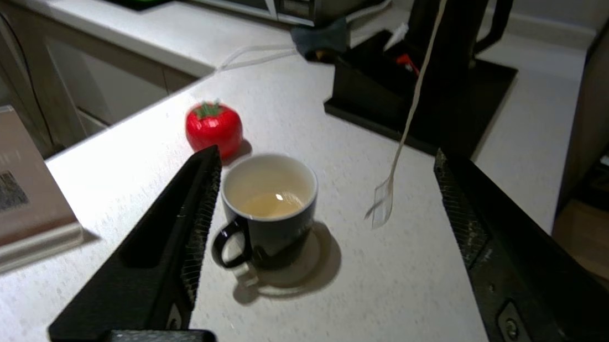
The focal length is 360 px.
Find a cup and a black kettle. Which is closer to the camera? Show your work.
Cup: at (270, 183), depth ~ 36.8 cm
Black kettle: at (457, 46), depth ~ 61.9 cm
Comparison: 36.8 < 61.9
Closer: cup
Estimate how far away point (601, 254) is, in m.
1.337
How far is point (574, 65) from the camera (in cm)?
75.0
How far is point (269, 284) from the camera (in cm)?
37.1
